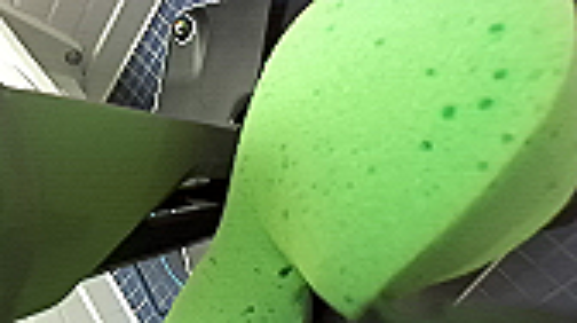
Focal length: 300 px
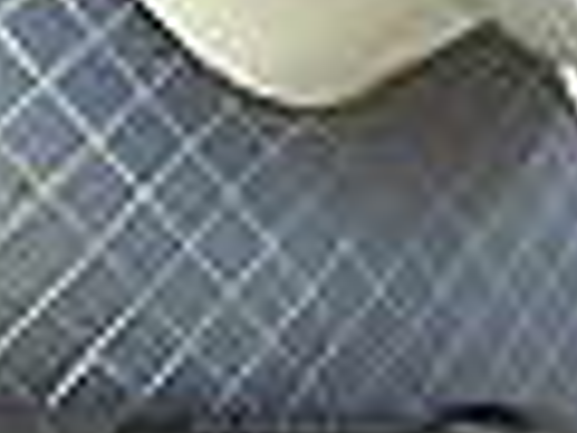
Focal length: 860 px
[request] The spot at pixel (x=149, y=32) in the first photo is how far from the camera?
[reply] 106.3 cm
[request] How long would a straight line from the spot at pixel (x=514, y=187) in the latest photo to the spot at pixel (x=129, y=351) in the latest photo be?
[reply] 42.9 cm
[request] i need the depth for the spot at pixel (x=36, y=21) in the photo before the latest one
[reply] 81.8 cm
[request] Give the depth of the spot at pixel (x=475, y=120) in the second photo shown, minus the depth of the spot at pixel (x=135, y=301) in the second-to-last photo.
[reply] -14.0 cm
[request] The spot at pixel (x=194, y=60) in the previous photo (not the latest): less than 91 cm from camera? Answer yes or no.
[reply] yes
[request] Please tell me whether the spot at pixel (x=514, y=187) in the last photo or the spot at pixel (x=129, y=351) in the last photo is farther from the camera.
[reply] the spot at pixel (x=514, y=187) in the last photo
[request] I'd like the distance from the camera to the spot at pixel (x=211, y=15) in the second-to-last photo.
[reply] 56.2 cm
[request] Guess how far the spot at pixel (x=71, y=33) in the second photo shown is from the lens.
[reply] 62.7 cm
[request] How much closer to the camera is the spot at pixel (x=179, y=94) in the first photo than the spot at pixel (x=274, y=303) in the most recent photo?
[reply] 14.4 cm
